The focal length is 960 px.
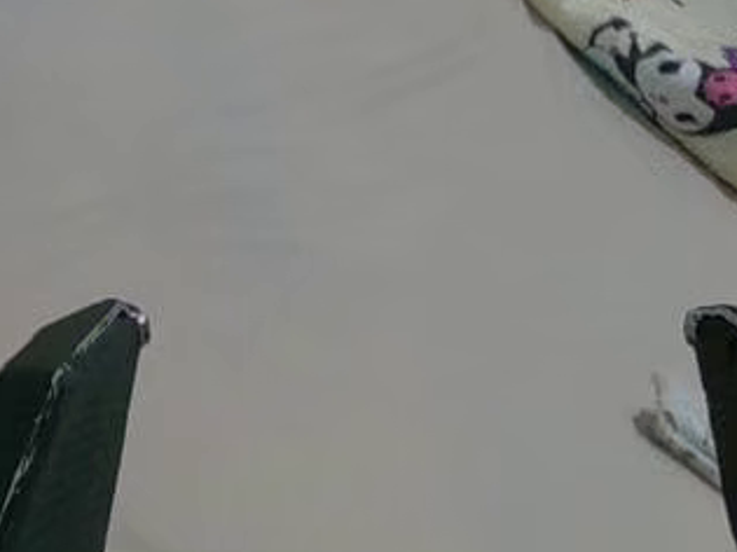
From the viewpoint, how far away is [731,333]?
0.109 meters

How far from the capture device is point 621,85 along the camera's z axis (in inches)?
38.63

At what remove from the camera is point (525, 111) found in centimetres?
87.0

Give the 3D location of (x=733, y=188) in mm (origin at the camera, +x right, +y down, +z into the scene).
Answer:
(381, -94, 989)

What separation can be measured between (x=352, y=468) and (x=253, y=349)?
0.083m

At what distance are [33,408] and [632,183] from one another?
85.5 cm

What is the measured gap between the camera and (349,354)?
559 millimetres

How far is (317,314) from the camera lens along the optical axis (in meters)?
0.566

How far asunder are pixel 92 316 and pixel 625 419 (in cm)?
59.4

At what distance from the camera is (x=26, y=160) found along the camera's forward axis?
0.524 metres

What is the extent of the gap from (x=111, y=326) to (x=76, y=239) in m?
0.428

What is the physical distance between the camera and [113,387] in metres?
0.102

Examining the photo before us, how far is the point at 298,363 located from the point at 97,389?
17.39 inches

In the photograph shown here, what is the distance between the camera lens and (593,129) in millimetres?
913

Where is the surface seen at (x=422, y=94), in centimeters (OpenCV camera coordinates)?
(4.6, -15.6, 80.0)

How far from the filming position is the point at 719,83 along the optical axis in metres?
0.936

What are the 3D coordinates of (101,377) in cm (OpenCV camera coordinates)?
(-2.7, 1.0, 9.7)
